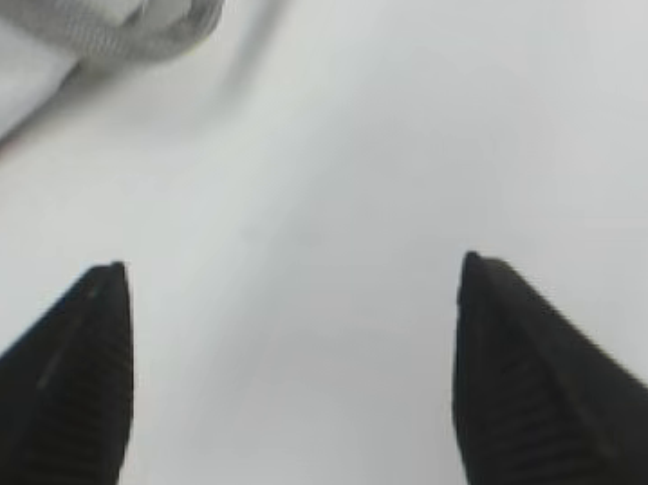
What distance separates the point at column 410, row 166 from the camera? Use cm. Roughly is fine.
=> 35 centimetres
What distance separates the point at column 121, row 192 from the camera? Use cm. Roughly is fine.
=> 33 centimetres
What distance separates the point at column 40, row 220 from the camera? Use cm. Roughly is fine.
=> 32 centimetres
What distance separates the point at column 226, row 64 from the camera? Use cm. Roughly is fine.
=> 36 centimetres
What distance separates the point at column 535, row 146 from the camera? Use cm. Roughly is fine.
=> 36 centimetres
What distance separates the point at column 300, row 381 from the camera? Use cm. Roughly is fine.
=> 31 centimetres
